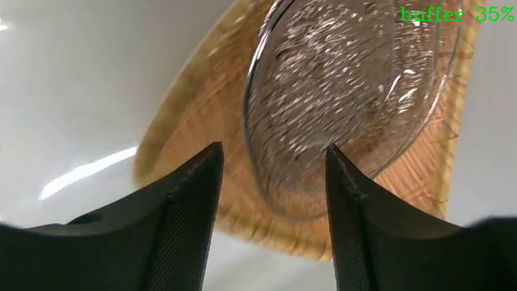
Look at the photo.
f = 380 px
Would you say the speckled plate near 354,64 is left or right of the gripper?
Right.
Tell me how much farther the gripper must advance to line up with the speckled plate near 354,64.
About 2.8 in.
